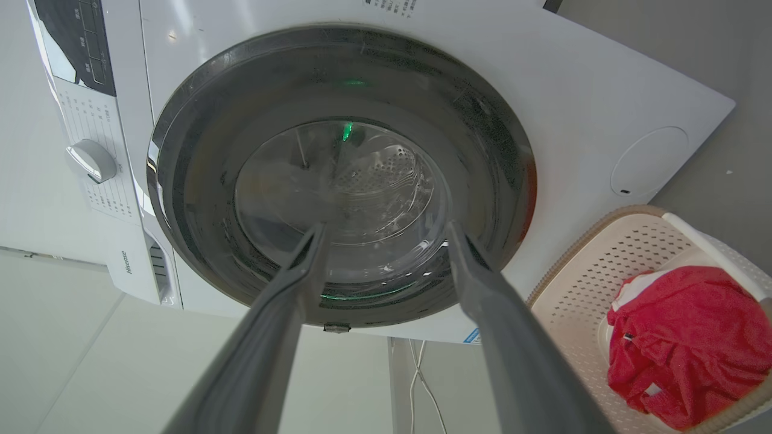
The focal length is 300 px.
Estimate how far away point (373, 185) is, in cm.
45.8
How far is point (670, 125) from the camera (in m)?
0.386
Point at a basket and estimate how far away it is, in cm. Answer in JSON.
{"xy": [642, 235], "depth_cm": 40.5}
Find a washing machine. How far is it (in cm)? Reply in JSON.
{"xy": [382, 116], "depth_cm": 32.3}
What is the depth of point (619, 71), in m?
0.340
